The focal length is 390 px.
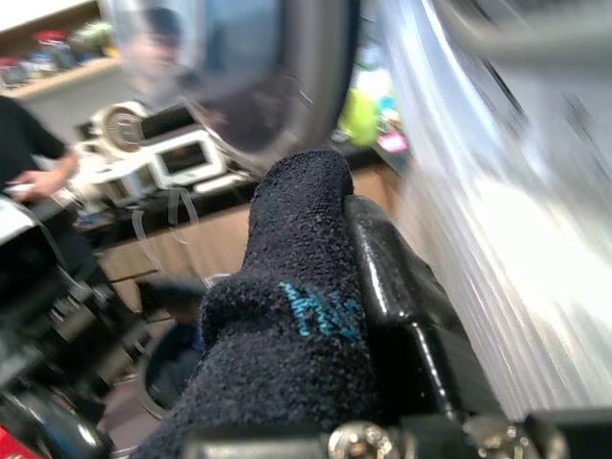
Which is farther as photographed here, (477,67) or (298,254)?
(477,67)

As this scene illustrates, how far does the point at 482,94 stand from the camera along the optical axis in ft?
0.623

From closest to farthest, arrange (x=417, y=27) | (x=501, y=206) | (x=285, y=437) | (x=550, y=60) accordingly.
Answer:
1. (x=285, y=437)
2. (x=550, y=60)
3. (x=501, y=206)
4. (x=417, y=27)

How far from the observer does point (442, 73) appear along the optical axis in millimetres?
225

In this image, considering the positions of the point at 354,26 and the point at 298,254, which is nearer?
the point at 298,254

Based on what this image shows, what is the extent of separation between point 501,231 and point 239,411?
0.151m

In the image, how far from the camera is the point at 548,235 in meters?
0.147

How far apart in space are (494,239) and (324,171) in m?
0.124

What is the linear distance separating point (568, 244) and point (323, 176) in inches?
4.15

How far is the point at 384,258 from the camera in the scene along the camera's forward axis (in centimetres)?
6.3

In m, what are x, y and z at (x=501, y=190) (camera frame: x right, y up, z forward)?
(0.091, 0.018, 0.180)

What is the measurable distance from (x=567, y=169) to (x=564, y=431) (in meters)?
0.109

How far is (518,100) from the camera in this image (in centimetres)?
15.9

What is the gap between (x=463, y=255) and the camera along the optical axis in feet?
0.632

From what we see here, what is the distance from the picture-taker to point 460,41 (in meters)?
0.192

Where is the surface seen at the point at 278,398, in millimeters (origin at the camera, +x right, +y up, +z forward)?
(-4, -26, 60)

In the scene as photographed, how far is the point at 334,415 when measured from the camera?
0.196ft

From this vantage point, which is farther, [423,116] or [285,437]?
[423,116]

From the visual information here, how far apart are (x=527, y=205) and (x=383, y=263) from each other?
5.05 inches

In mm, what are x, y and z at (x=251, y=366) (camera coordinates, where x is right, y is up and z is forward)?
(-9, -22, 63)

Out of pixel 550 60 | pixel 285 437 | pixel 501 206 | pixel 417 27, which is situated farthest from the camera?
pixel 417 27

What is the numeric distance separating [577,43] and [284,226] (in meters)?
0.121

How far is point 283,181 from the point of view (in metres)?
0.082
